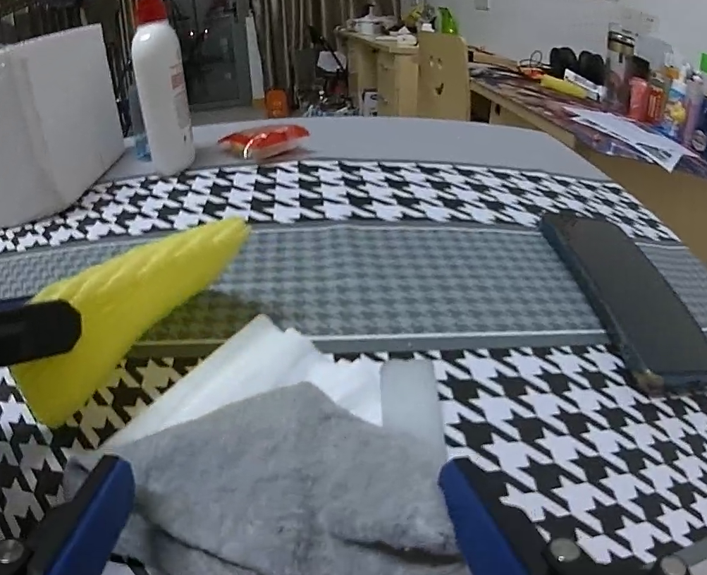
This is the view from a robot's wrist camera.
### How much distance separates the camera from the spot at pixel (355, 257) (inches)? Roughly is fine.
~10 inches.

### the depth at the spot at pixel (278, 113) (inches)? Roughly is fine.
~124 inches.

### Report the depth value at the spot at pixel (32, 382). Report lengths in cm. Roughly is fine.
~12 centimeters.

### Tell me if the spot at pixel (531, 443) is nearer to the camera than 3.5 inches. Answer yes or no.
No.

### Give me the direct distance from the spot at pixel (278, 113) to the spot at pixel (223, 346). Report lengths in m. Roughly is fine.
~3.32 meters.

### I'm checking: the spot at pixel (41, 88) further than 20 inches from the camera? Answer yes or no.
No.

